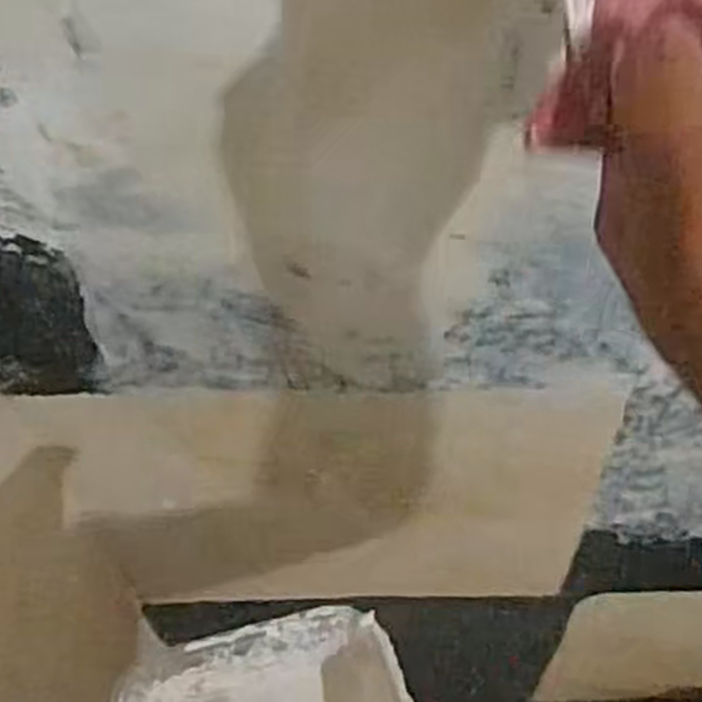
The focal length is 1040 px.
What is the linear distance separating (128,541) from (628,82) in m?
0.610

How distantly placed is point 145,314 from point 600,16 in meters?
0.352

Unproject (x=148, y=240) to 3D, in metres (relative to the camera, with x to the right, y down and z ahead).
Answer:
(-0.101, -0.053, 0.538)

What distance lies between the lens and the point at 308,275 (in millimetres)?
553

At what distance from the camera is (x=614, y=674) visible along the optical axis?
138.3 centimetres

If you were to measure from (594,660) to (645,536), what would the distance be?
2.108ft

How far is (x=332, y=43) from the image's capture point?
0.424 m

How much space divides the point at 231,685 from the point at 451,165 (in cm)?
25.2

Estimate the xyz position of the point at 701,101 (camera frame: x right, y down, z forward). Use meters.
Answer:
(0.091, -0.064, 0.279)

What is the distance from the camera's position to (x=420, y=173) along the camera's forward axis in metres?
0.482

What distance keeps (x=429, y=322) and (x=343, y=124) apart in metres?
0.153

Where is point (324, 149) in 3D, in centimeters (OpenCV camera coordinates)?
(-1.1, -8.6, 47.0)

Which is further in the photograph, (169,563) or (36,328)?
(169,563)

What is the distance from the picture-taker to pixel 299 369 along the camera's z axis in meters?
0.631

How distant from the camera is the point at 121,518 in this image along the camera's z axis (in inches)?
30.98

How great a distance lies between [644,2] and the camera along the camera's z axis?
29.9 cm

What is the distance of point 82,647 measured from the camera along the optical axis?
770mm

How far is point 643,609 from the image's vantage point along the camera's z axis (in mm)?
1370

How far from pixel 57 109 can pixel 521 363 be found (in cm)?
29.5
